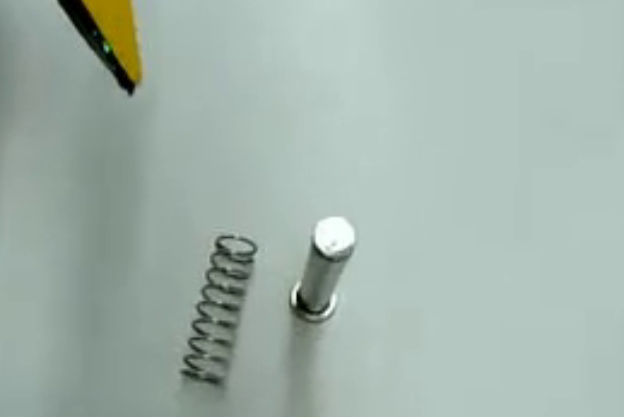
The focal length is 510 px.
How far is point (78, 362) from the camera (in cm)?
17.0
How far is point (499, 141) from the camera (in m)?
0.22
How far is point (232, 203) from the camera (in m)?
0.20
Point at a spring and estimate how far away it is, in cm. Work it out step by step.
Location: (234, 256)
Edges: (202, 379), (237, 234)
Size in the image = sqrt((237 - 202)^2 + (379 - 234)^2) = 149 px
Physical size: about 5.6 cm
Depth = focal length * physical size / size in the image = 510 * 5.6 / 149 = 19.2 cm
